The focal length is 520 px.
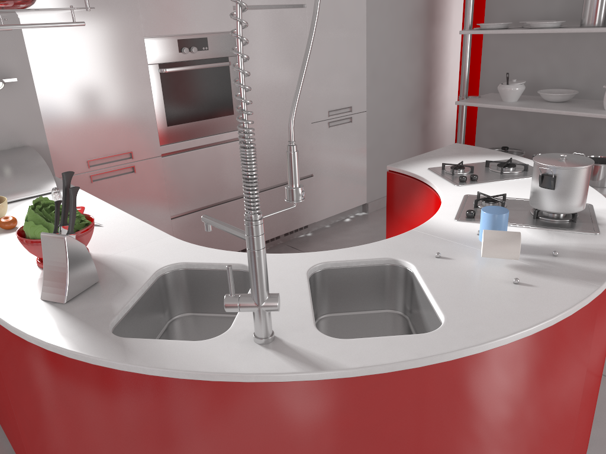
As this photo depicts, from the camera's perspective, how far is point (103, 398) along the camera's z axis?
1.22 m

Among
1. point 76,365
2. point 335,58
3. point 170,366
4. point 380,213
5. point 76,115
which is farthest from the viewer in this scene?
point 380,213

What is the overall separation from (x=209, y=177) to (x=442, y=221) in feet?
6.08

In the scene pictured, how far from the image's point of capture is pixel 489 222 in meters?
1.58

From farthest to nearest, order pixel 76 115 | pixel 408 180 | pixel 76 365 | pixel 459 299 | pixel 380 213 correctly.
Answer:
pixel 380 213, pixel 76 115, pixel 408 180, pixel 459 299, pixel 76 365

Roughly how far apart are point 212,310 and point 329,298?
376mm

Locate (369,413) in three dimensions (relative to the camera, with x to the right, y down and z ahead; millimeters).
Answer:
(146, 408, 1148)

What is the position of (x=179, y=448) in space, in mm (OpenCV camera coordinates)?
(-286, 512, 1209)

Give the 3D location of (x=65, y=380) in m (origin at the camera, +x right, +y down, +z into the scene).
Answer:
(-0.57, 0.37, 1.26)

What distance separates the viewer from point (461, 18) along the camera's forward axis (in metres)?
4.72

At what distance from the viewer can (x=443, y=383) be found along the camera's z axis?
1160mm

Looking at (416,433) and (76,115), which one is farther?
(76,115)

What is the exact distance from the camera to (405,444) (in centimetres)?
120

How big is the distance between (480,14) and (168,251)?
4.00m

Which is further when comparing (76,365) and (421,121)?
(421,121)

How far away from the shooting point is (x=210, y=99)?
319cm

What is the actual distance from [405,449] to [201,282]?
0.78 meters

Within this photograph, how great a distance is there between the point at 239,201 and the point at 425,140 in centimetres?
210

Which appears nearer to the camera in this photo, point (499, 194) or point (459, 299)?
point (459, 299)

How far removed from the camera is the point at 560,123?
160 inches

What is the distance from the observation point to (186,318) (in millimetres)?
1670

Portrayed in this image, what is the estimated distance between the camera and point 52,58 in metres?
2.54

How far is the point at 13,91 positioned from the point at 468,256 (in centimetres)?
219
